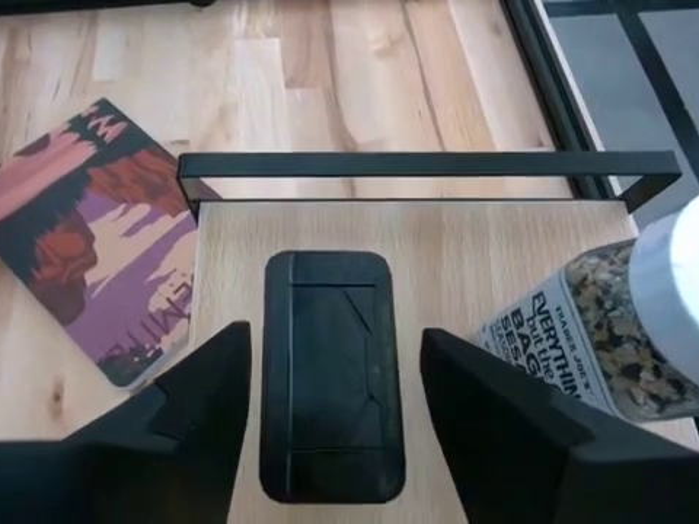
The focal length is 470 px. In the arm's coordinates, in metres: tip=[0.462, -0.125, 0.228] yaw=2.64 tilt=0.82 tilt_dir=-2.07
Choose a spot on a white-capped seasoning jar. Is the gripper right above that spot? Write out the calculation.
White-capped seasoning jar: at (642, 320)
Where the gripper would land: (340, 345)
Gap right in the image ≈ 0.060 m
Gap up in the image ≈ 0.000 m
Image right, in the arm's axes = (cos(yaw), sin(yaw)) = (cos(2.64), sin(2.64)) = (-0.877, 0.481)
Image up, in the arm's axes = (-sin(yaw), cos(yaw)) = (-0.481, -0.877)
Move = gap right × image right + gap up × image up = 0.060 × (-0.877, 0.481) + 0.000 × (-0.481, -0.877) = (-0.053, 0.029) m
Goal = tip + move = (0.462, -0.125) + (-0.053, 0.029) = (0.409, -0.096) m
Length of the move = √((-0.053)² + 0.029²) = 0.060 m
Lined up (within 0.02 m)? 0.060 ≥ 0.02, so no
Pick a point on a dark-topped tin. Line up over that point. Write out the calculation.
Dark-topped tin: at (329, 370)
Where the gripper would land: (340, 345)
Gap right in the image ≈ -0.003 m
Gap up in the image ≈ -0.007 m
Image right, in the arm's axes = (cos(yaw), sin(yaw)) = (cos(2.64), sin(2.64)) = (-0.877, 0.481)
Image up, in the arm's axes = (-sin(yaw), cos(yaw)) = (-0.481, -0.877)
Move = gap right × image right + gap up × image up = -0.003 × (-0.877, 0.481) + (-0.007) × (-0.481, -0.877) = (0.006, 0.005) m
Goal = tip + move = (0.462, -0.125) + (0.006, 0.005) = (0.468, -0.120) m
Length of the move = √(0.006² + 0.005²) = 0.008 m
Lined up to begin with (within 0.02 m)? 0.008 < 0.02, so yes
